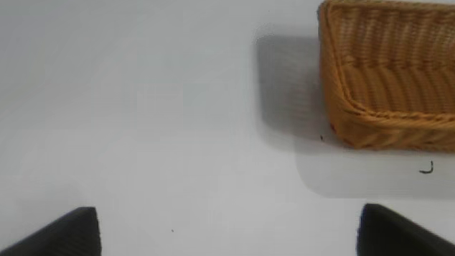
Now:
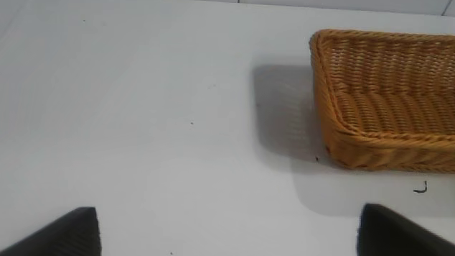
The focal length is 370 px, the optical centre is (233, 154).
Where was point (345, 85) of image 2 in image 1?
[353, 59]
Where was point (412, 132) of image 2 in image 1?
[422, 112]
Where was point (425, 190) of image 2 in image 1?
[431, 170]
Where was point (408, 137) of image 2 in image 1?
[418, 117]
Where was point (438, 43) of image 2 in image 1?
[453, 13]
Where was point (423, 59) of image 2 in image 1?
[437, 30]
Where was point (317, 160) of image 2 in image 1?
[322, 138]
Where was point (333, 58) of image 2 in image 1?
[342, 29]
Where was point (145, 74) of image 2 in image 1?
[142, 45]
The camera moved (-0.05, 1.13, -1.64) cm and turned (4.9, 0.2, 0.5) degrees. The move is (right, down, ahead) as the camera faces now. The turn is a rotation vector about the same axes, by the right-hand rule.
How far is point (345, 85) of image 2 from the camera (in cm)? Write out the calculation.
In image 1: (353, 59)
Lens distortion: small
With the camera's turn undone = (353, 59) rotated by (-4.9, -0.2, -0.5) degrees = (349, 91)
Disparity in y = 91 - 85 = 6 px, too small to triangulate
Depth ≈ 53.3 cm
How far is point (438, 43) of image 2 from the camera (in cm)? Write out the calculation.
In image 1: (453, 13)
Lens distortion: small
With the camera's turn undone = (453, 13) rotated by (-4.9, -0.2, -0.5) degrees = (444, 47)
Disparity in x = 444 - 438 = 6 px, too small to triangulate
Depth ≈ 49.7 cm
